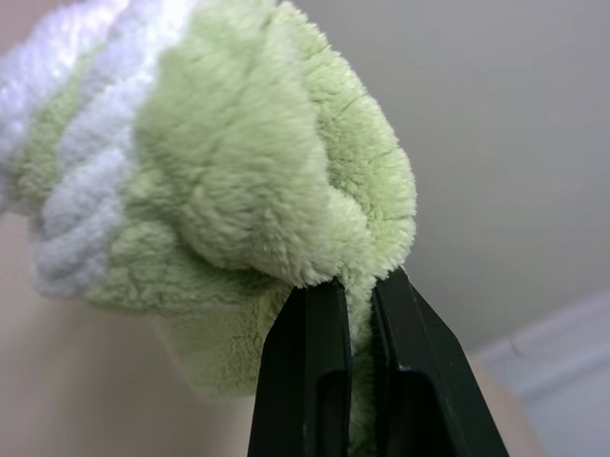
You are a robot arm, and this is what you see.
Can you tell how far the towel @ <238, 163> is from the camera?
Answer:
Estimated at 5.9 cm.
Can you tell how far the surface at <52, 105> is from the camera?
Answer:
Estimated at 6.2 cm.
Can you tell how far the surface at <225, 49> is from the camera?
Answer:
Estimated at 6.1 cm.
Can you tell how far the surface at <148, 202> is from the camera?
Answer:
Estimated at 5.9 cm.
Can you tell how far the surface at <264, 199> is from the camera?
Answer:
Estimated at 6.0 cm.
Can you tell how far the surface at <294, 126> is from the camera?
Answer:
Estimated at 6.1 cm.
